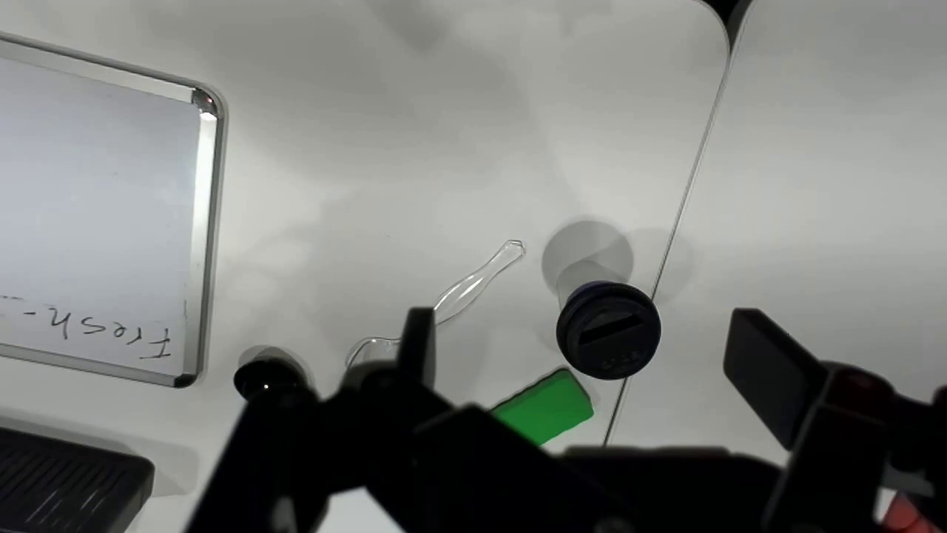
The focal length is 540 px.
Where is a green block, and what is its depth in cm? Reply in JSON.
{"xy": [550, 408], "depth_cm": 53.3}
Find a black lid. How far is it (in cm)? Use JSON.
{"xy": [610, 320], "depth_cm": 40.1}
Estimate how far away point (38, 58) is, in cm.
41.1
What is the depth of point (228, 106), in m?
0.435
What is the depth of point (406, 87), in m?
0.436
